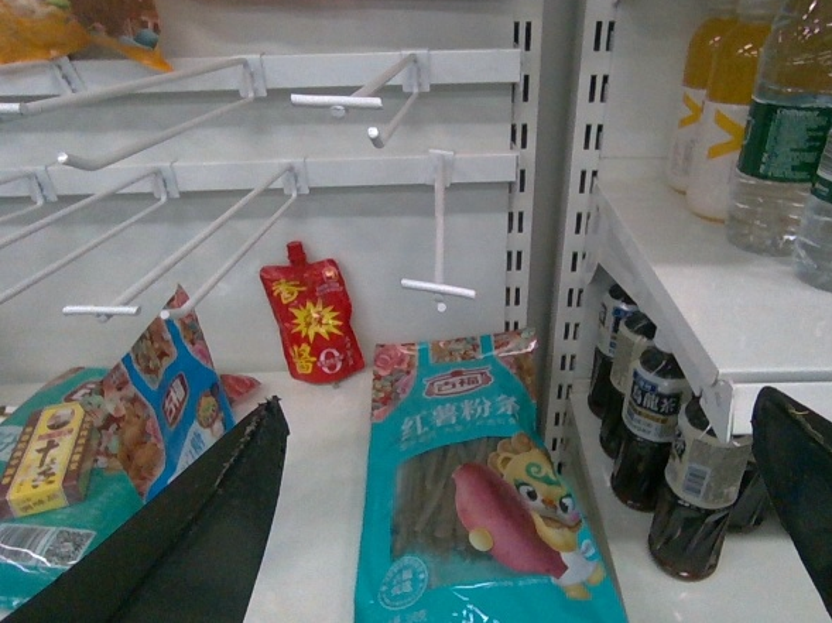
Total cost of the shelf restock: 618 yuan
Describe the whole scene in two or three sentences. White shelving with mostly empty metal display hooks stands above a shelf holding a teal bag with a cartoon character, a red spouted pouch, and a blue package and a small yellow box near another teal bag on the left. On the right, dark bottled drinks stand below a white shelf that holds clear bottles and yellow-orange drinks. The dark jaws of a gripper reach in from the lower left and right.
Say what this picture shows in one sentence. It shows white store shelving with packaged foods and bottled drinks, seen between the dark jaws of an open gripper.
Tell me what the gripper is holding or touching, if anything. The gripper isn't holding anything; its dark jaws are open with nothing between them.
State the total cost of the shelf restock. 618 yuan
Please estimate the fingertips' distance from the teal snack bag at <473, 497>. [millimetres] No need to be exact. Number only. 405
